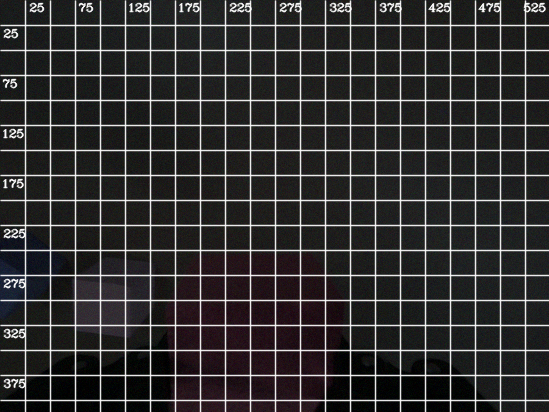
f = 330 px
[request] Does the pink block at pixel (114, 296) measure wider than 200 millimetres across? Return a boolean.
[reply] False
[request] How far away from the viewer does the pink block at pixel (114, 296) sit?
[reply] 333 millimetres
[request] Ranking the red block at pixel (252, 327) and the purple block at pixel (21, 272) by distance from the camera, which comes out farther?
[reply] The purple block
